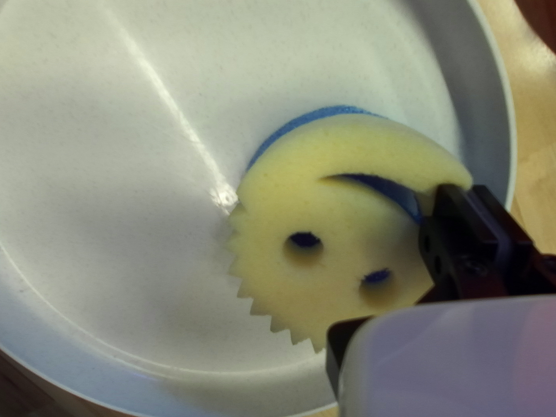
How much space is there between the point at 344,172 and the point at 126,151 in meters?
0.097

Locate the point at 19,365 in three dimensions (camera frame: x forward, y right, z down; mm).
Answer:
(236, -145, 89)

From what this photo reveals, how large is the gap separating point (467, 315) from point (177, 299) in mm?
169

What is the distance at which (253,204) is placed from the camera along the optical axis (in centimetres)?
15.5

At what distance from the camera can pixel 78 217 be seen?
0.195 metres

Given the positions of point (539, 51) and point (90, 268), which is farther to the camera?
point (90, 268)

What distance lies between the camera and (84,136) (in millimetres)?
180

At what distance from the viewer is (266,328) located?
22.6cm

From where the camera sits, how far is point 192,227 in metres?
0.199

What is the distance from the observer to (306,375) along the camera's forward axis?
23.5cm

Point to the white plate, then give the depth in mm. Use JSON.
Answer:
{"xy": [104, 192], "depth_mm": 191}

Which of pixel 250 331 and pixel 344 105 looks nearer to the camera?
pixel 344 105

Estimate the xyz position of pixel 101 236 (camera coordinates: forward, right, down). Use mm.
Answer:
(200, -84, 13)

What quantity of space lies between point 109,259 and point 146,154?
59 millimetres

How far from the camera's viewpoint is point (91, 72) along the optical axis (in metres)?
0.170

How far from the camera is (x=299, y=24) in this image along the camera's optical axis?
0.536 ft

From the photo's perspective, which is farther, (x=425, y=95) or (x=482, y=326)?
(x=425, y=95)

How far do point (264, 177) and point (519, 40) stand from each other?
0.124 meters

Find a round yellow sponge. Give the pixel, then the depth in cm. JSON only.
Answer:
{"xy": [343, 200], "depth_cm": 15.2}
